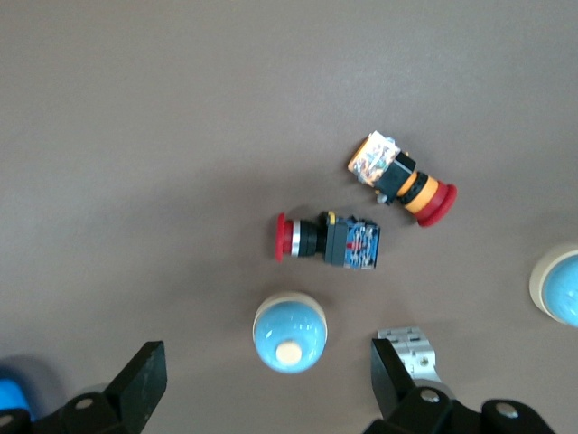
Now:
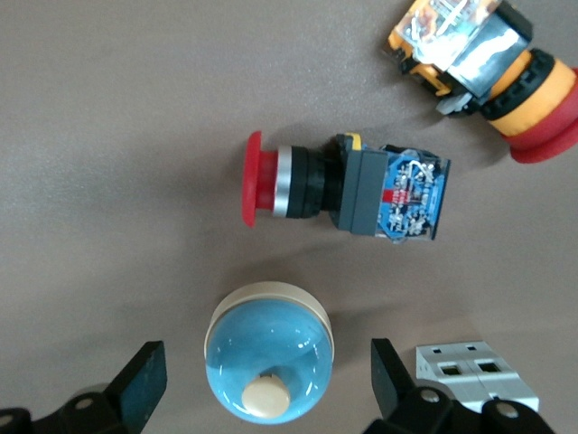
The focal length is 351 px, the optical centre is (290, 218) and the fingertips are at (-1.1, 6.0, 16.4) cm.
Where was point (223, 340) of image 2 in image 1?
[264, 323]
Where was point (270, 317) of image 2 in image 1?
[290, 311]
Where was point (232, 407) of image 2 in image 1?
[267, 357]
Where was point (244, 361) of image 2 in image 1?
[276, 334]
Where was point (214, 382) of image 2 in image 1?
[258, 345]
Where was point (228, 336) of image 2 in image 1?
[266, 321]
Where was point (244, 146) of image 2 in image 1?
[275, 220]
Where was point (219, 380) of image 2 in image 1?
[261, 343]
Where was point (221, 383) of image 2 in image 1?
[262, 345]
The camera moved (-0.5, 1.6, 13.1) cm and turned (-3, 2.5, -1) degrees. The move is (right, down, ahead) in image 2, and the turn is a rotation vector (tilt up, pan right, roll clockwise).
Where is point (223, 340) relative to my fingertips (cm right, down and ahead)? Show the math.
Same point in image 1: (264, 323)
Lens distortion: small
Without the rotation = (264, 323) rotated by (3, -2.5, 1) degrees = (247, 303)
Disparity in y = 303 - 340 = -37 px
Pixels from centre = 303 - 218 = 85 px
Depth = (focal length * move down - pixels from centre * move ahead) / disparity = (351 * 1.6 - 85 * 13.1) / (-37) = (561.6 - 1113.5) / (-37) = -551.9 / (-37) = 14.9 cm
Right of the camera = (x - centre x) * depth / focal length = (223 - 290) * 14.9 / 351 = -2.8 cm
Down from the camera = (y - centre y) * depth / focal length = (340 - 218) * 14.9 / 351 = 5.2 cm
From the fingertips = (right, down, depth) - fingertips = (-2.8, 5.2, 14.9) - (-1.1, 6.0, 16.4) = (-1.7, -0.8, -1.5) cm
Would the fingertips close on that exact spot? yes
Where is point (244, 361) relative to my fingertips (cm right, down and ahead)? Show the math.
Same point in image 1: (276, 334)
Lens distortion: small
Without the rotation = (276, 334) rotated by (3, -2.5, 1) degrees = (259, 314)
Disparity in y = 314 - 361 = -47 px
Pixels from centre = 314 - 218 = 96 px
Depth = (focal length * move down - pixels from centre * move ahead) / disparity = (351 * 1.6 - 96 * 13.1) / (-47) = (561.6 - 1257.6) / (-47) = -696 / (-47) = 14.8 cm
Right of the camera = (x - centre x) * depth / focal length = (244 - 290) * 14.8 / 351 = -1.9 cm
Down from the camera = (y - centre y) * depth / focal length = (361 - 218) * 14.8 / 351 = 6.0 cm
From the fingertips = (right, down, depth) - fingertips = (-1.9, 6.0, 14.8) - (-1.1, 6.0, 16.4) = (-0.8, 0.0, -1.6) cm
Would the fingertips close on that exact spot? yes
